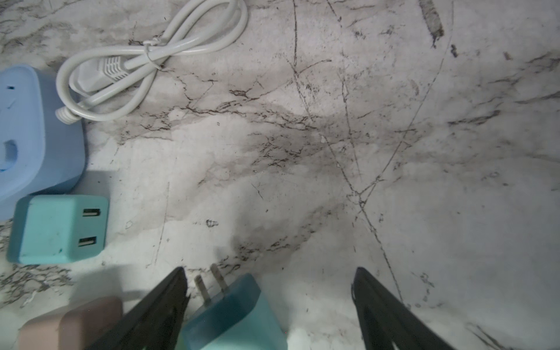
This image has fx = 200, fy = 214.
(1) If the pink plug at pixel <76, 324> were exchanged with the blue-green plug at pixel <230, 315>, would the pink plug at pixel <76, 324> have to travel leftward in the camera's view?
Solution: no
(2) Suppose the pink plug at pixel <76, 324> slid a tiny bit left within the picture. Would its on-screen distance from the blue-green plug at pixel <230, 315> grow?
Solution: yes
